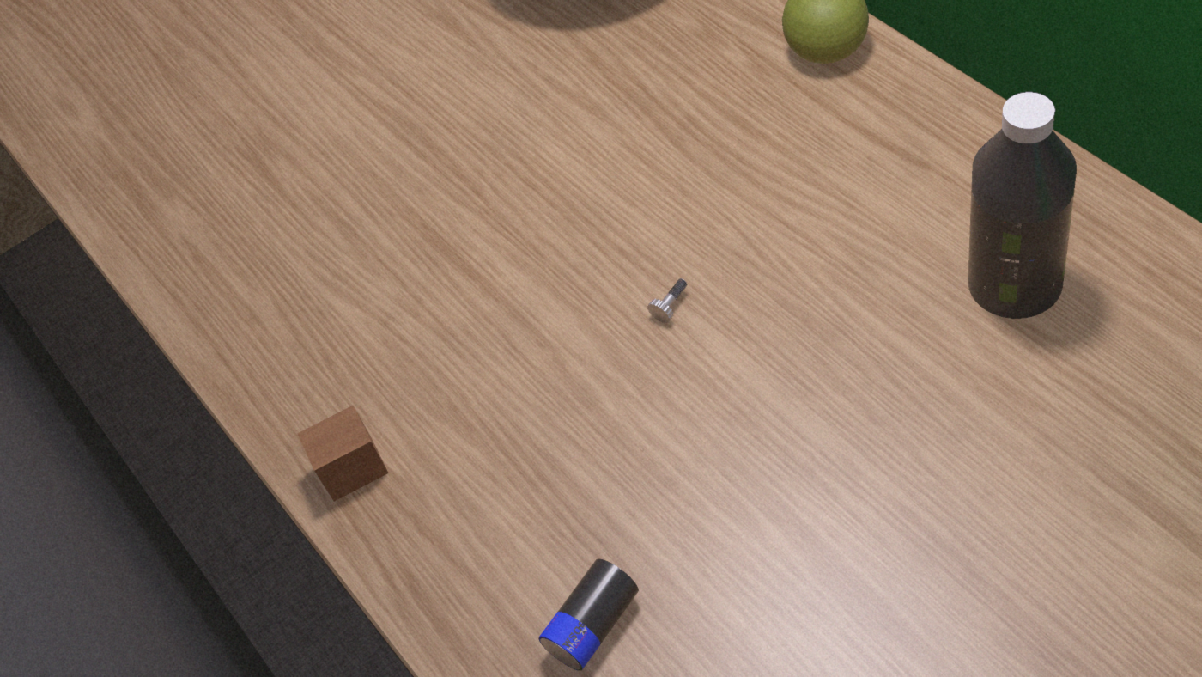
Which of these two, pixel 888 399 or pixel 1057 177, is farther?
pixel 888 399

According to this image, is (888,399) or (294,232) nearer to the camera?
(888,399)

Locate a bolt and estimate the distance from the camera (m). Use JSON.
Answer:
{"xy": [665, 304], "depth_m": 1.038}

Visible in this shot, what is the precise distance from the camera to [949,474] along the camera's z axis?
0.940 metres

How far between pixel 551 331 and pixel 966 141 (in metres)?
0.341

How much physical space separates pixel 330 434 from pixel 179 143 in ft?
1.273

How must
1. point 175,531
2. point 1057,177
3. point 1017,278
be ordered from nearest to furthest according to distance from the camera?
point 1057,177 → point 1017,278 → point 175,531

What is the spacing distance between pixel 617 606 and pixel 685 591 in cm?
4.9

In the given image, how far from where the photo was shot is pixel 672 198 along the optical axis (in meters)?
1.119

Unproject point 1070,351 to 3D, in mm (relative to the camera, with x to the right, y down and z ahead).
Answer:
(310, 9, 978)

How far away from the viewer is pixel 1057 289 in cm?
99.1

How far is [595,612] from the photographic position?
2.930ft

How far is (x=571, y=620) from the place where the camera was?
2.919 feet

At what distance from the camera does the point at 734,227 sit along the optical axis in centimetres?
109.2

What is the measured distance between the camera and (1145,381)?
955 millimetres

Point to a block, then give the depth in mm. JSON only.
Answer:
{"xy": [342, 453], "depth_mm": 982}

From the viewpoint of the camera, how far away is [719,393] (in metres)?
1.007

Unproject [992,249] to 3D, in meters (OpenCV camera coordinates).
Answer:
(0.253, -0.057, 0.955)

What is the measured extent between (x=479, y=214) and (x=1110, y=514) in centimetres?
51.3
